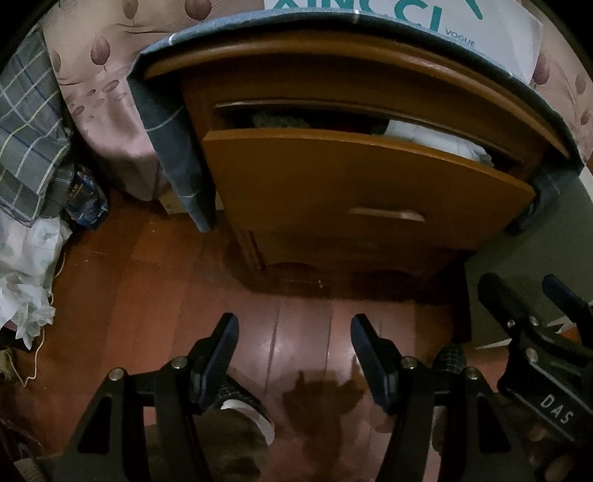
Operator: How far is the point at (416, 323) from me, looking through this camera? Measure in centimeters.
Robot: 48.0 centimeters
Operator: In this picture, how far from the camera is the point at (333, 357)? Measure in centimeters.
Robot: 45.1 centimeters
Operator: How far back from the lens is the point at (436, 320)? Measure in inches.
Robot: 18.9 inches
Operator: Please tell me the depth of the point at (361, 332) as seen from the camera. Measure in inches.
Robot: 3.9 inches
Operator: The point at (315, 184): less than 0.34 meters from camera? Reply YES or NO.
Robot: YES
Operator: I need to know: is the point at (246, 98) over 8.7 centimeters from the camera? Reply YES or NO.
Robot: YES
